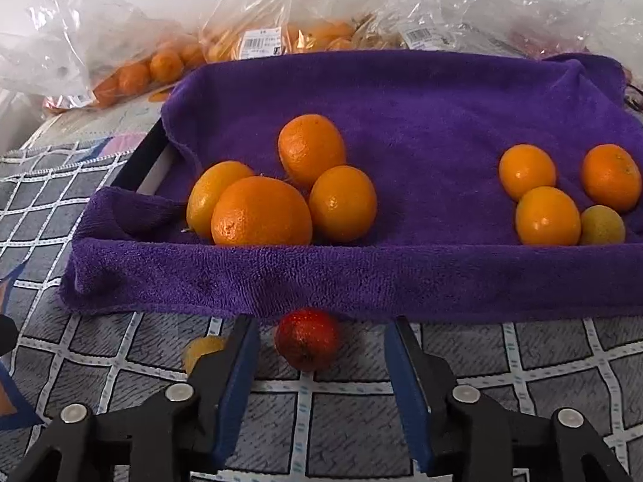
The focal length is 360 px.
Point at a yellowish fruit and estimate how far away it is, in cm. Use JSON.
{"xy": [220, 176], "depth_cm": 16.8}
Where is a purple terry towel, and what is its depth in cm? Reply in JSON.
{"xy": [429, 123], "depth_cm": 23.4}
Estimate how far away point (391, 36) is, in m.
0.287
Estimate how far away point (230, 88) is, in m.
0.269
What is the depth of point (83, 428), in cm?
5.7
